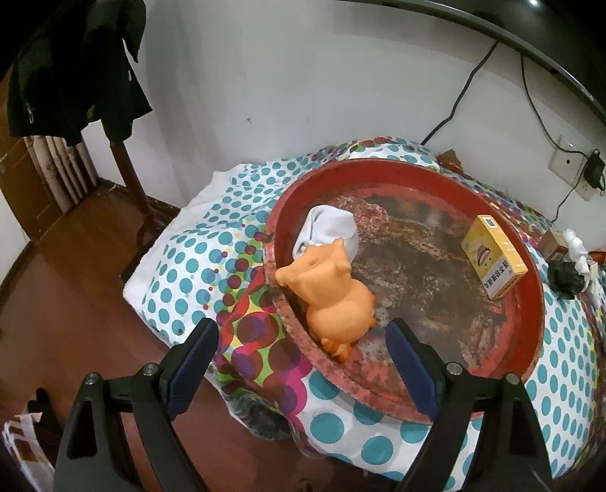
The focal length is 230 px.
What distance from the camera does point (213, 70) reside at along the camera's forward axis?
459 mm

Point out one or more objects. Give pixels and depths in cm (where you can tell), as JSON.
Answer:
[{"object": "orange toy", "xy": [329, 298], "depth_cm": 14.3}, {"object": "yellow box", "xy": [492, 260], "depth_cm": 19.1}, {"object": "red tray", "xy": [530, 340]}, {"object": "white sock", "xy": [329, 229], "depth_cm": 19.2}]

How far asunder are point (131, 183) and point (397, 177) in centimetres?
90.0

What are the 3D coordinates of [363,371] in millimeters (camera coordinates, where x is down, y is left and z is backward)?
(87, -46, -159)

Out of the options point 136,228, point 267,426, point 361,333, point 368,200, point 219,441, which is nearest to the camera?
point 361,333

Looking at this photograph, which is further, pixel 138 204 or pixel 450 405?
pixel 138 204

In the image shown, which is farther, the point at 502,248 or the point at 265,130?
the point at 265,130

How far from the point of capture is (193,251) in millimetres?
364

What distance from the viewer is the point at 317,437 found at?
0.130m

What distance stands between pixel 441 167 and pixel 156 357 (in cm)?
105.6

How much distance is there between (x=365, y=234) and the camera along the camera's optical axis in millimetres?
253

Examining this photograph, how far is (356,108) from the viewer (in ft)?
1.354

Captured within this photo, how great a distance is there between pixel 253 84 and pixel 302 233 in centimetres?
50.5

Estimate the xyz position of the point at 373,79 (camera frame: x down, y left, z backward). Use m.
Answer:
(-0.353, -0.142, -0.349)

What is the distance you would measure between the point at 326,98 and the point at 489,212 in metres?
0.397

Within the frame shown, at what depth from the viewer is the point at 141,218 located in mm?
1191

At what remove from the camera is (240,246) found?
37.2 cm

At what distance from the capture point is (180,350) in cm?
7.7
